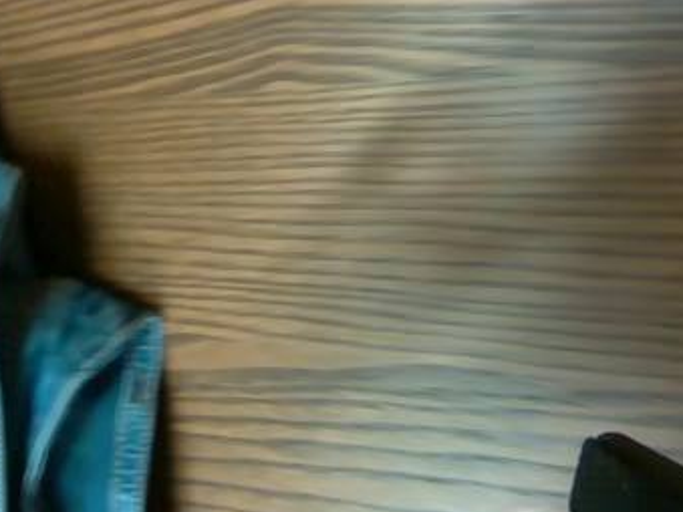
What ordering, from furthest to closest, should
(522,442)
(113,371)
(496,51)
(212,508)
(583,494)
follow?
(212,508), (113,371), (522,442), (496,51), (583,494)

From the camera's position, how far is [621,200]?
0.163m

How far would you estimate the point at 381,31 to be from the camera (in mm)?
171

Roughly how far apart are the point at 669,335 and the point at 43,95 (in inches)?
8.00

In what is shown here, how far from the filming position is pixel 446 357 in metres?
0.190

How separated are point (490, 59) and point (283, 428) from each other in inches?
5.16

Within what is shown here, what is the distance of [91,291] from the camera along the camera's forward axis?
221 millimetres

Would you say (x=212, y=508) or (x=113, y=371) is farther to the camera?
(x=212, y=508)

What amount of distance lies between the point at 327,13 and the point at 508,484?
5.56 inches

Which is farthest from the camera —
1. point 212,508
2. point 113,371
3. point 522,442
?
point 212,508

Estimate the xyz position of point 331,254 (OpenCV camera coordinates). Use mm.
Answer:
(-3, 0, 194)

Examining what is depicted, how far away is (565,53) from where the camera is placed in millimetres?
158

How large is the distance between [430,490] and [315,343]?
0.183 feet

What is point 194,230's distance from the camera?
20.9cm

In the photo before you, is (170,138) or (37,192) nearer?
(170,138)

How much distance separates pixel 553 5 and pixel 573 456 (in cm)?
11.7

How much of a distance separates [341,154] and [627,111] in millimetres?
71

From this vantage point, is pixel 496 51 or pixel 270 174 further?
pixel 270 174

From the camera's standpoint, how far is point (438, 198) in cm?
17.8

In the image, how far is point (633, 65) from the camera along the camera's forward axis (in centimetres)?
15.4

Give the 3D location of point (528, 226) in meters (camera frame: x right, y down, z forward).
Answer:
(0.047, -0.008, 0.172)

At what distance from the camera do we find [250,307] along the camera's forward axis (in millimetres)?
209

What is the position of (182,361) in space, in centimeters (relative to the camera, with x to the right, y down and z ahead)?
(-5.6, 3.7, 22.6)
